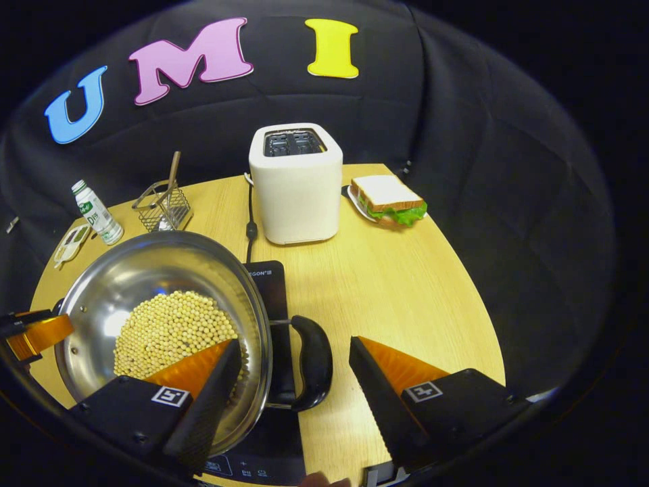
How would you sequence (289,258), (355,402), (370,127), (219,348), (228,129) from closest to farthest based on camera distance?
(219,348)
(355,402)
(289,258)
(228,129)
(370,127)

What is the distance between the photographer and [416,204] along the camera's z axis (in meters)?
0.36

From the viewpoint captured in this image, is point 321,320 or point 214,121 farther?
point 214,121

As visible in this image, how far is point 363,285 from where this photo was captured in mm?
300

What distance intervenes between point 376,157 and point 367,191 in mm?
476

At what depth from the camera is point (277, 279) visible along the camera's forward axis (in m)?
0.26

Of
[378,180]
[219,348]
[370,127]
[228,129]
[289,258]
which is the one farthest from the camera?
[370,127]

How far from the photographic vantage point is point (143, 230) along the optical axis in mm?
378

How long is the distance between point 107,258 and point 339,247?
1.132 feet

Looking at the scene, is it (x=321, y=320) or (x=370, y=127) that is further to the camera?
(x=370, y=127)

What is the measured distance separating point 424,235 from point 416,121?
2.050 feet

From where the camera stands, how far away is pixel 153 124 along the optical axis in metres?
0.41

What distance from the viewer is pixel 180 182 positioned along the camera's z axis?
0.60m

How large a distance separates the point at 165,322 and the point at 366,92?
2.718ft

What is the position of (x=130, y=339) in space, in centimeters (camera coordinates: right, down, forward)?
(-23.2, 13.5, 15.9)

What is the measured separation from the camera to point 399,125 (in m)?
0.67

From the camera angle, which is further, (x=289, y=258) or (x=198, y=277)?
(x=289, y=258)

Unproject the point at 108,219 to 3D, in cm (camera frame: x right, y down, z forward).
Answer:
(-50.3, -7.2, 31.5)

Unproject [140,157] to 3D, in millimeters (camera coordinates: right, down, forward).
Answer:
(-591, -336, 466)

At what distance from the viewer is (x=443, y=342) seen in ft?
0.76

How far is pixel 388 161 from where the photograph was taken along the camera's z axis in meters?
0.79

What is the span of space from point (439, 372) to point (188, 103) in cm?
77.2

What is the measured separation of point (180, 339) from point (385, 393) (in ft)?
0.69
